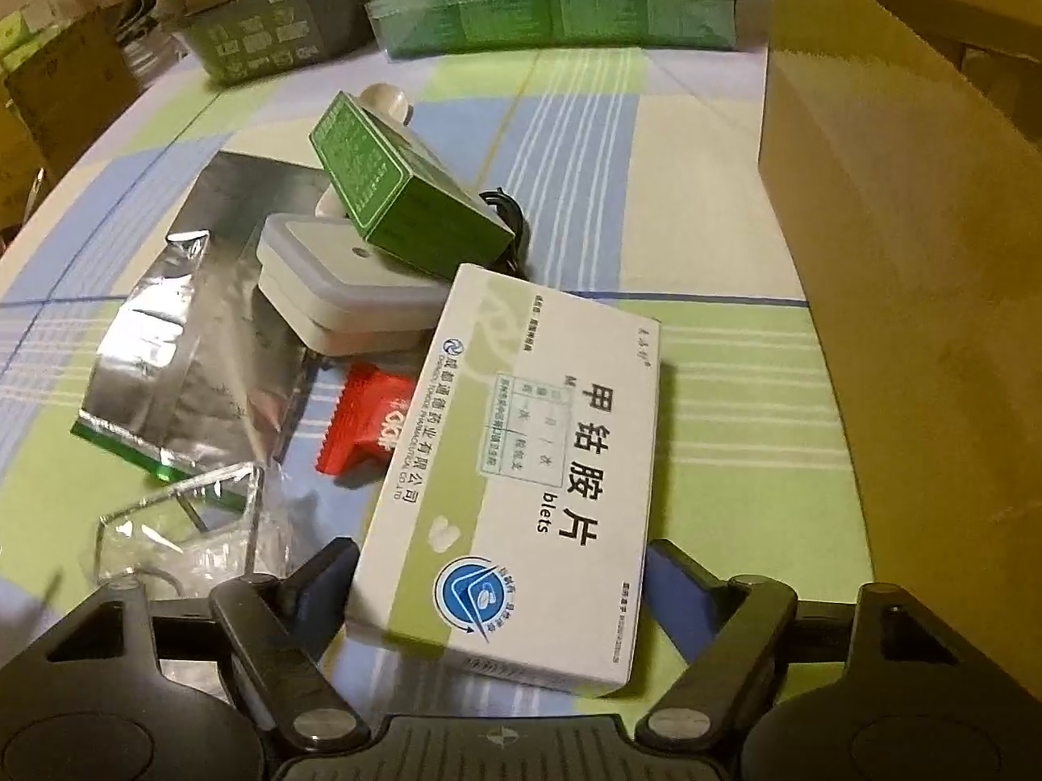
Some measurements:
Test: the cardboard box seen at [505, 545] width greater than 5 inches?
Nope

What is the true 3D distance from the small red packet seen at [371, 410] to the cardboard box seen at [505, 545]? Reply in plain English.
The distance of the small red packet seen at [371, 410] from the cardboard box seen at [505, 545] is about 3.2 inches.

For my depth test, please say which of the small red packet seen at [371, 410] and the cardboard box seen at [505, 545] is the farther object. Reply in plain English.
Comparing the small red packet seen at [371, 410] with the cardboard box seen at [505, 545], the object at greater depth is the small red packet.

